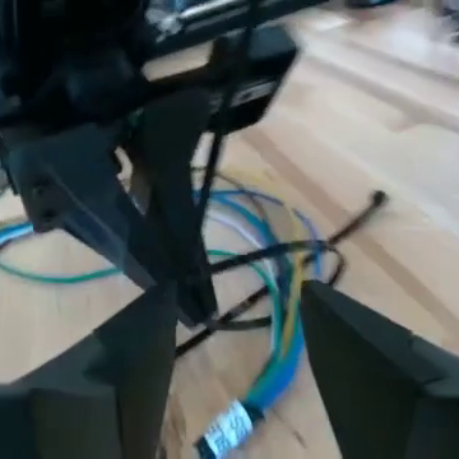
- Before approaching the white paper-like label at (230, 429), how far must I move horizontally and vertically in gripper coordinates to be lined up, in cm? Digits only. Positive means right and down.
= (-0.1, 6.7)
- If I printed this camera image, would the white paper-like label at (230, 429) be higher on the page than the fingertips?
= no
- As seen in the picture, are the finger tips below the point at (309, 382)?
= no
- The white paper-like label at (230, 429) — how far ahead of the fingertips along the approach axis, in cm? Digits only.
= 1.9
